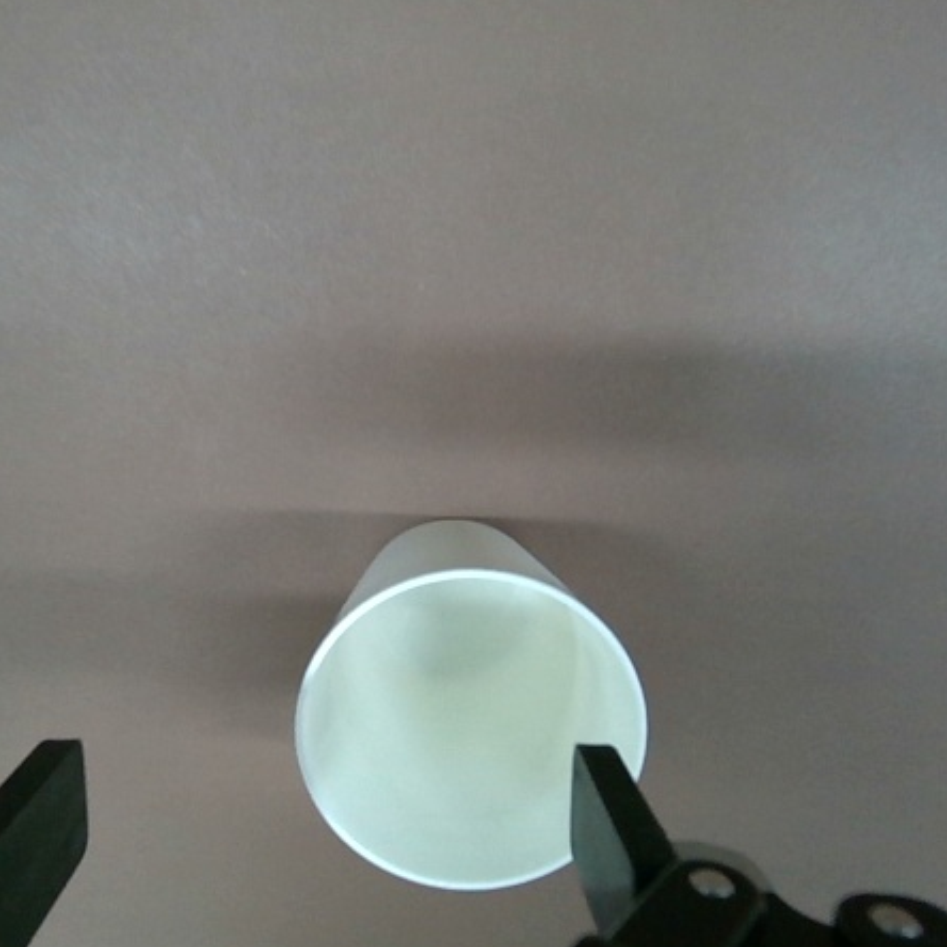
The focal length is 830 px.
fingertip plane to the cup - 95mm
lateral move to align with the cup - Right 36mm
